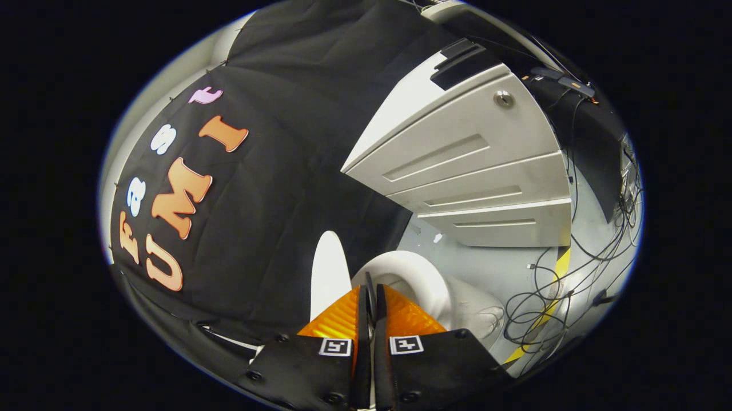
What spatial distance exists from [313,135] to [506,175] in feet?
3.61

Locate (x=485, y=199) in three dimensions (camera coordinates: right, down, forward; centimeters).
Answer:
(23.2, -3.2, 33.5)

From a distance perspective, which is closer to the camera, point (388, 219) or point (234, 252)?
point (234, 252)

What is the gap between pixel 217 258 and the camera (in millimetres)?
744

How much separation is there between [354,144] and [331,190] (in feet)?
1.31

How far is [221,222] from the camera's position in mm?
764

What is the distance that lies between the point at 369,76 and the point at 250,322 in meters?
2.18

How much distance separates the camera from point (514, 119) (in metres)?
0.13

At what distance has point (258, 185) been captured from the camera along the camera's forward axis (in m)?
0.88

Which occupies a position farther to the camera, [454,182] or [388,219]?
[388,219]

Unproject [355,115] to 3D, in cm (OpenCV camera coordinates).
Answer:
(-11.3, -78.7, 114.0)

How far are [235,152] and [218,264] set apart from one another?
73.3 cm

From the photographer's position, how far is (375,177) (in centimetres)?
44.3

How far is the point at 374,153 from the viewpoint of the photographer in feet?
1.08

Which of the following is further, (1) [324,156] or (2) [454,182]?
(1) [324,156]

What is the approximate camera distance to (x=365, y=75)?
1.03 m

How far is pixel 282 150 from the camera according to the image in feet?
3.11
